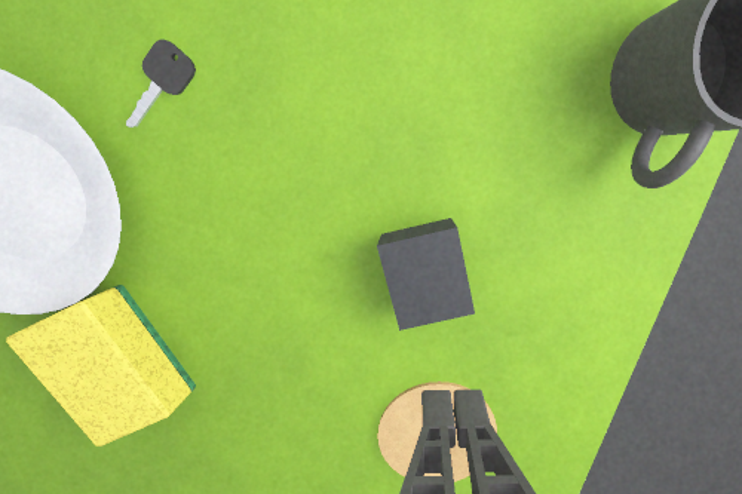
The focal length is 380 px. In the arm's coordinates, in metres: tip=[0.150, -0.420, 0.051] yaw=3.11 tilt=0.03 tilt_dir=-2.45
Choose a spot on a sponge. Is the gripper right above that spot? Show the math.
Sponge: pixel (104, 365)
Where the gripper would land: (432, 285)
Error right in the picture ≈ -0.221 m
Error up in the picture ≈ -0.054 m
Picture right, in the arm's axes = (cos(yaw), sin(yaw)) = (cos(3.11), sin(3.11)) = (-1.000, 0.032)
Picture up, in the arm's axes = (-sin(yaw), cos(yaw)) = (-0.032, -1.000)
Move = error right × picture right + error up × picture up = -0.221 × (-1.000, 0.032) + (-0.054) × (-0.032, -1.000) = (0.223, 0.047) m
Target = tip + move = (0.150, -0.420) + (0.223, 0.047) = (0.373, -0.373) m
Distance to move = √(0.223² + 0.047²) = 0.228 m
Lined up (within 0.02 m)? 0.228 ≥ 0.02, so no
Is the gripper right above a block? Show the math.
Block: pixel (426, 273)
Where the gripper would land: (432, 285)
Error right in the picture ≈ -0.004 m
Error up in the picture ≈ 0.007 m
Picture right, in the arm's axes = (cos(yaw), sin(yaw)) = (cos(3.11), sin(3.11)) = (-1.000, 0.032)
Picture up, in the arm's axes = (-sin(yaw), cos(yaw)) = (-0.032, -1.000)
Move = error right × picture right + error up × picture up = -0.004 × (-1.000, 0.032) + 0.007 × (-0.032, -1.000) = (0.004, -0.007) m
Target = tip + move = (0.150, -0.420) + (0.004, -0.007) = (0.154, -0.427) m
Distance to move = √(0.004² + (-0.007)²) = 0.008 m
Lined up (within 0.02 m)? 0.008 < 0.02, so yes
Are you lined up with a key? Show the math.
Key: pixel (162, 76)
Where the gripper would land: (432, 285)
Error right in the picture ≈ -0.167 m
Error up in the picture ≈ 0.129 m
Picture right, in the arm's axes = (cos(yaw), sin(yaw)) = (cos(3.11), sin(3.11)) = (-1.000, 0.032)
Picture up, in the arm's axes = (-sin(yaw), cos(yaw)) = (-0.032, -1.000)
Move = error right × picture right + error up × picture up = -0.167 × (-1.000, 0.032) + 0.129 × (-0.032, -1.000) = (0.163, -0.134) m
Target = tip + move = (0.150, -0.420) + (0.163, -0.134) = (0.313, -0.554) m
Distance to move = √(0.163² + (-0.134)²) = 0.211 m
Lined up (within 0.02 m)? 0.211 ≥ 0.02, so no
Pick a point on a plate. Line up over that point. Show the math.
Plate: pixel (21, 196)
Where the gripper would land: (432, 285)
Error right in the picture ≈ -0.276 m
Error up in the picture ≈ 0.056 m
Picture right, in the arm's axes = (cos(yaw), sin(yaw)) = (cos(3.11), sin(3.11)) = (-1.000, 0.032)
Picture up, in the arm's axes = (-sin(yaw), cos(yaw)) = (-0.032, -1.000)
Move = error right × picture right + error up × picture up = -0.276 × (-1.000, 0.032) + 0.056 × (-0.032, -1.000) = (0.274, -0.065) m
Target = tip + move = (0.150, -0.420) + (0.274, -0.065) = (0.424, -0.485) m
Distance to move = √(0.274² + (-0.065)²) = 0.282 m
Lined up to begin with (within 0.02 m)? 0.282 ≥ 0.02, so no
